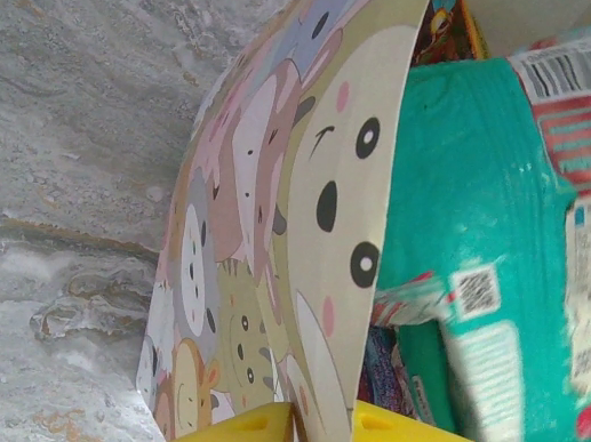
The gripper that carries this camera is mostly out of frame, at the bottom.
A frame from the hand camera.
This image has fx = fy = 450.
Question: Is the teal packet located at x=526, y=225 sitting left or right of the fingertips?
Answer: right

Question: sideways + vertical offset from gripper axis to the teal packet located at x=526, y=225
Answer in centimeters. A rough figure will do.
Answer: right 6, then up 3

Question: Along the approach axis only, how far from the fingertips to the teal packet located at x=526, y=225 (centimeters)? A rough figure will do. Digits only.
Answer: 4

